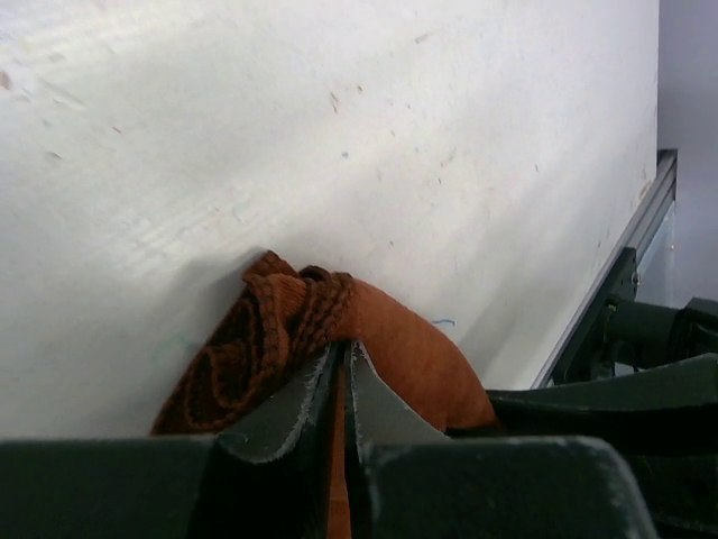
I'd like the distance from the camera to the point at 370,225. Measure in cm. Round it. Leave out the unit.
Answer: 19
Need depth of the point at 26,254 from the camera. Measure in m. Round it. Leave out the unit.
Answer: 0.11
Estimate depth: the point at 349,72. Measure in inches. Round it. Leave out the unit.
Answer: 7
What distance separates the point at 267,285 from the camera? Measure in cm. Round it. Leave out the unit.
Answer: 14
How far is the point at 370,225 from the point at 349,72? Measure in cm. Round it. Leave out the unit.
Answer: 6
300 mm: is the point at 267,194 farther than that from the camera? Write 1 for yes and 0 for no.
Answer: 0
